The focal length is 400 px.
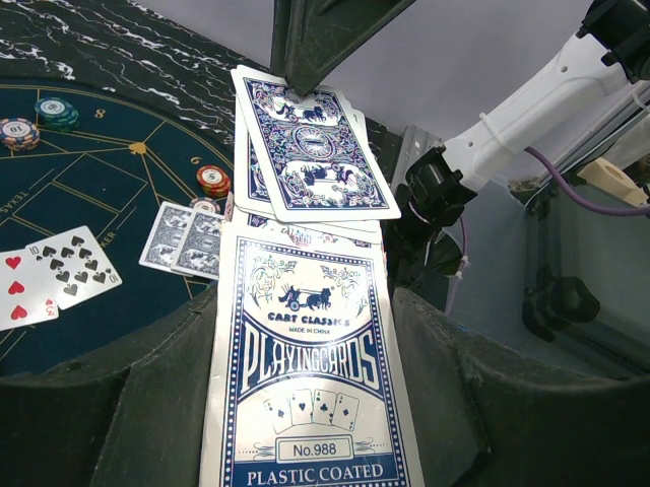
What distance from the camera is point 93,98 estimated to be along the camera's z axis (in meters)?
0.567

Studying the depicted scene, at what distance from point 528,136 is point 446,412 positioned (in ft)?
1.484

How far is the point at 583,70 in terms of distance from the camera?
1.310 feet

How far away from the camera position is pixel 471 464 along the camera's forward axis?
7.6cm

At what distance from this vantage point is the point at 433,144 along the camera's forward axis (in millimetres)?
799

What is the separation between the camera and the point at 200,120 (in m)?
0.621

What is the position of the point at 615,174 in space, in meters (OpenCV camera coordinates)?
(0.606, -0.148, 0.798)

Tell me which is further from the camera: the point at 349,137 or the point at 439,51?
the point at 439,51

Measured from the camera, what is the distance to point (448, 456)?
0.089m

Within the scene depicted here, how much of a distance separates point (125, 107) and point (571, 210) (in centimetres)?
73.3

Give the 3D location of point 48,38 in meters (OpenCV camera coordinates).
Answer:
(-0.420, -0.326, 0.613)

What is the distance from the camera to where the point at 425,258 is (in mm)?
614

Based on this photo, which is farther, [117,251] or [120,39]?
[120,39]

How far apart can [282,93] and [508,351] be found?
0.512ft

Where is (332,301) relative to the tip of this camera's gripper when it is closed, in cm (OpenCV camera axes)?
(0.7, 0.1, -1.0)

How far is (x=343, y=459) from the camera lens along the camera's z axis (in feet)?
0.374

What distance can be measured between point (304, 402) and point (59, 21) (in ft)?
2.585

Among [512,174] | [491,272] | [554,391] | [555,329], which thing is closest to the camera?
[554,391]

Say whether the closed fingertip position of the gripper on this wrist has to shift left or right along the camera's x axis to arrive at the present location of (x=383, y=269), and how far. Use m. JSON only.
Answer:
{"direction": "right", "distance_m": 0.027}

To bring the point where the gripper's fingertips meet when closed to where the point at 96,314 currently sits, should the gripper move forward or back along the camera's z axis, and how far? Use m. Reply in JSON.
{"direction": "forward", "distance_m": 0.256}

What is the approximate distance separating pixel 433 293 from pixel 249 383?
1.658ft

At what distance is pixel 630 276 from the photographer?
602mm

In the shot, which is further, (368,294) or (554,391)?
(368,294)

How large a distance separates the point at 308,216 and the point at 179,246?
0.360 meters

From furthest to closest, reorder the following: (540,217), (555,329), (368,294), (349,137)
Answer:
(540,217) > (555,329) > (349,137) > (368,294)

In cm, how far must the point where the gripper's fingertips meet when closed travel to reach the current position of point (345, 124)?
9.6

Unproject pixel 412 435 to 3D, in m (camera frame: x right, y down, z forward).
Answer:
(0.029, 0.058, 0.121)
